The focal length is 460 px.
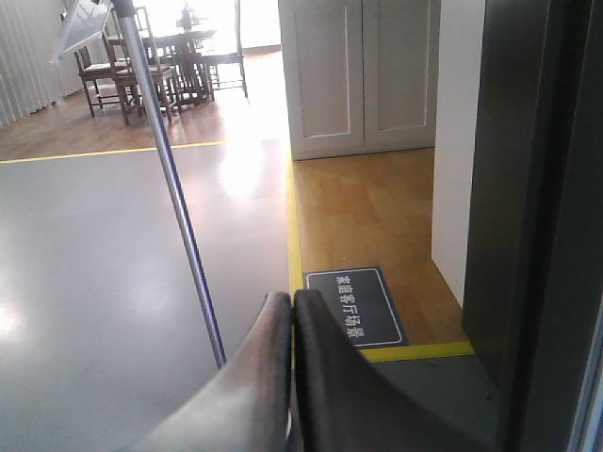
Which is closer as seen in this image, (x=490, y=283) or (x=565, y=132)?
(x=565, y=132)

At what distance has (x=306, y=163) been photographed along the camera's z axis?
290.6 cm

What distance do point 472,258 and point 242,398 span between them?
131.3cm

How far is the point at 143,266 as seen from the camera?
2008mm

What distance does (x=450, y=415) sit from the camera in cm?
117.6

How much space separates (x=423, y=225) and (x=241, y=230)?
2.737ft

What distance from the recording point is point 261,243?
81.28 inches

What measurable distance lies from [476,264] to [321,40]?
1.85 metres

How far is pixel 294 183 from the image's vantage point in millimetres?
2642

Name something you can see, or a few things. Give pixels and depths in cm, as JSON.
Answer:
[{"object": "grey floor", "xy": [94, 282], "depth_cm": 192.8}]

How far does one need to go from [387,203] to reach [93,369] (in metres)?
1.46

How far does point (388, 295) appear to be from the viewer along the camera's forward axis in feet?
5.37

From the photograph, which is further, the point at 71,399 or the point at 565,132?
the point at 71,399

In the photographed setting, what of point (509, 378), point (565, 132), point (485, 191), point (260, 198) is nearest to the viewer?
point (565, 132)

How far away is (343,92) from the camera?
9.274 ft

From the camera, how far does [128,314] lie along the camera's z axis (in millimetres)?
1705

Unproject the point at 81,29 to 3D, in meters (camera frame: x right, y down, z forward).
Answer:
(-0.301, -0.252, 0.666)

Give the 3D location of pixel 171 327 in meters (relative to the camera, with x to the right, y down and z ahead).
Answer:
(-0.417, 0.424, 1.614)
